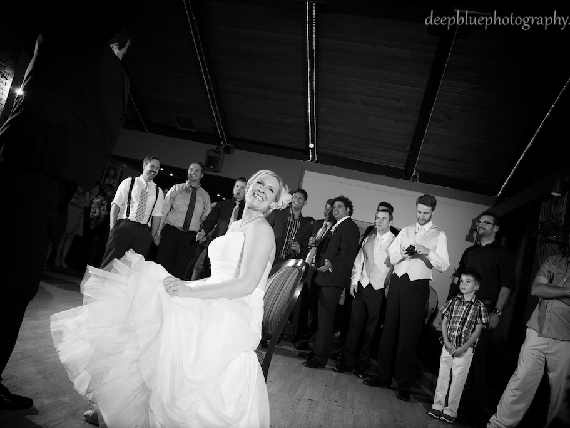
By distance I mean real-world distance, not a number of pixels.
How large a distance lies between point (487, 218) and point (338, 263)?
1.53 meters

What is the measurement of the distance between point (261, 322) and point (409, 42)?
5312mm

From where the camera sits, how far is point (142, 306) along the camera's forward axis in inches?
57.6

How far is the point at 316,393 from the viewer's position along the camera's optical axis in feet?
10.0

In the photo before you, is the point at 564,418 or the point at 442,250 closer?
the point at 564,418

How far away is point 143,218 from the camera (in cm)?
435

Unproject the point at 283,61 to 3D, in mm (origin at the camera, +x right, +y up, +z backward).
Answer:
(-34, 2553, -6631)

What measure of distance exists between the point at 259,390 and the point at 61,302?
3.29 m

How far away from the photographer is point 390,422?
2.80 metres

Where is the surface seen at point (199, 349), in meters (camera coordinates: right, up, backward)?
(-0.33, -0.52, -1.50)

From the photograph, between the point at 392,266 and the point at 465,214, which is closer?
the point at 392,266

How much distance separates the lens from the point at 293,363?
153 inches

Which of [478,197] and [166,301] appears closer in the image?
[166,301]

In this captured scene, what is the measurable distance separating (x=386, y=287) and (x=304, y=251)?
1.22 m

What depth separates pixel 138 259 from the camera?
169cm

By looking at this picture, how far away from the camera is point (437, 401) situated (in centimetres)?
327

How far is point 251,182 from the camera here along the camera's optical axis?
6.99 feet

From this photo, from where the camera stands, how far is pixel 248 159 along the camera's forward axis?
8.38 m

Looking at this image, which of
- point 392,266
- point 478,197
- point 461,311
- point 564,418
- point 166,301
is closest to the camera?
point 166,301

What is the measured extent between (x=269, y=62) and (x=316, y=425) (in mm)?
5815

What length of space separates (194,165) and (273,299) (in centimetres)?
352

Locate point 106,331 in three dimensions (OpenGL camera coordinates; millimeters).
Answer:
(-678, -446, -1476)

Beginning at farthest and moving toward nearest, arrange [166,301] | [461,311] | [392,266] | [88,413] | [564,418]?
[392,266]
[461,311]
[564,418]
[88,413]
[166,301]
